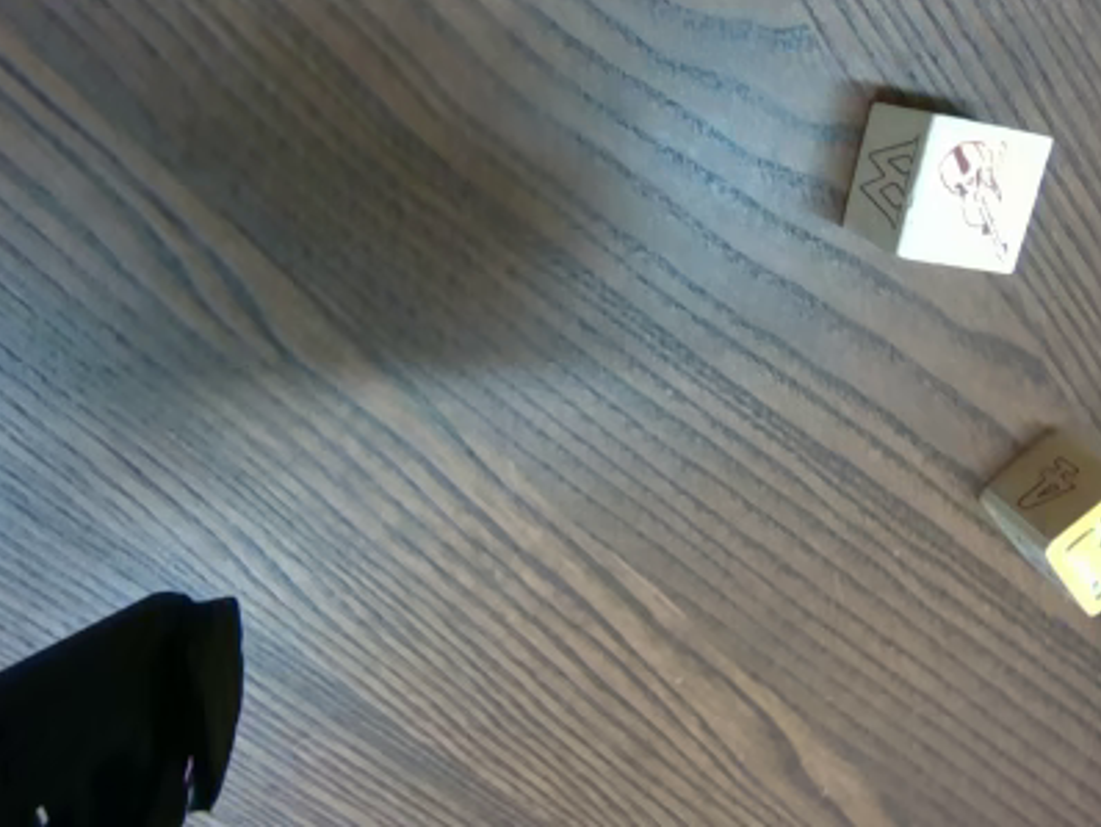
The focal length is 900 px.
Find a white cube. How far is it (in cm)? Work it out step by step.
Location: (944, 186)
Endpoints: (856, 172), (1032, 209)
Size in pixels = √((1032 - 856)² + (209 - 172)²) = 180 px
Real size ≈ 3.8 cm
Distance from the camera = focal length · real size / size in pixels = 900 · 3.8 / 180 = 19.0 cm
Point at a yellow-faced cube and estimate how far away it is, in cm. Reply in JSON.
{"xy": [1074, 518], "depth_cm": 22.5}
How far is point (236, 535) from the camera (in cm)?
20.8
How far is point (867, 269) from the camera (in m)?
0.223
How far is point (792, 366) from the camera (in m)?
0.227
